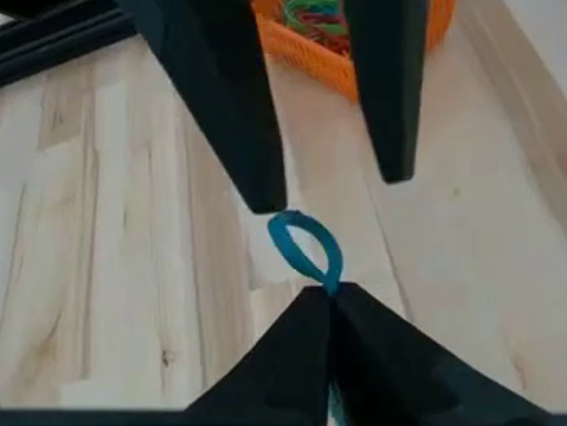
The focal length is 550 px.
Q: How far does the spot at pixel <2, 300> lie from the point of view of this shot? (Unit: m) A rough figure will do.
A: 0.40m
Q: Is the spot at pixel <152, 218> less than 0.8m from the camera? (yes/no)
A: Yes
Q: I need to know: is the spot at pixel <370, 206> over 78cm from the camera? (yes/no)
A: No
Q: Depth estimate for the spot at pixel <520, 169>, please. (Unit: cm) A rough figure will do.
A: 32cm
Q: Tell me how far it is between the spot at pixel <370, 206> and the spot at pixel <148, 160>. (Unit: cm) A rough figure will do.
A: 18cm
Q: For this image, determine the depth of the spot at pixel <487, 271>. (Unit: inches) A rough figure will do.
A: 12in
